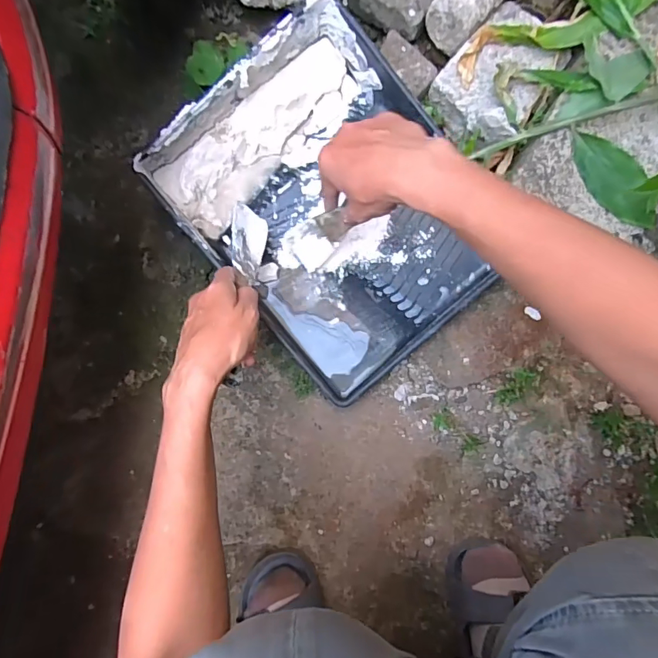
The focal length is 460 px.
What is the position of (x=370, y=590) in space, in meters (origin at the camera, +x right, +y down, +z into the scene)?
(0.050, 0.316, 0.529)

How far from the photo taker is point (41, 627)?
1.783ft

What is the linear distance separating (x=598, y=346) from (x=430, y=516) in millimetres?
348

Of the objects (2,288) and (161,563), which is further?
(161,563)

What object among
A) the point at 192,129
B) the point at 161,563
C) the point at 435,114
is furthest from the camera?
the point at 435,114

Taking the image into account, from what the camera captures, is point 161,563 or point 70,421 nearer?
point 161,563

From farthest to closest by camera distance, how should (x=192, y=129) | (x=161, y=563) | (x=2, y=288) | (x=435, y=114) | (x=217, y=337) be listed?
(x=435, y=114), (x=192, y=129), (x=217, y=337), (x=161, y=563), (x=2, y=288)

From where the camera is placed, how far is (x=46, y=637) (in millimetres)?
551

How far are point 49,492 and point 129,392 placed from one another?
0.497 feet

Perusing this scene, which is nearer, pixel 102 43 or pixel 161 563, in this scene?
pixel 161 563

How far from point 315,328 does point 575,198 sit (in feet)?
1.017

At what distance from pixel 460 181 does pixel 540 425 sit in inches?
14.85

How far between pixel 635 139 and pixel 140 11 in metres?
0.583

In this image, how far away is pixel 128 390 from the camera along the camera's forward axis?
0.547m

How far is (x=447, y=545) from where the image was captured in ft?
1.772

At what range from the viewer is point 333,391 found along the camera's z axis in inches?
20.44

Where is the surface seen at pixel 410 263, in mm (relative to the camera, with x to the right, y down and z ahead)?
(95, -73, 544)

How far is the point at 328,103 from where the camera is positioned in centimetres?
56.7

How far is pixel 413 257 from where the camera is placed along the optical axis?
544 millimetres

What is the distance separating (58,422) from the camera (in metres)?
0.532

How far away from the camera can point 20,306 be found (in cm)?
27.9

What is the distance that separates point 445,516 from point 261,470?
23.0 centimetres

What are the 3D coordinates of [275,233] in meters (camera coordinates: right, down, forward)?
(-0.062, -0.110, 0.551)
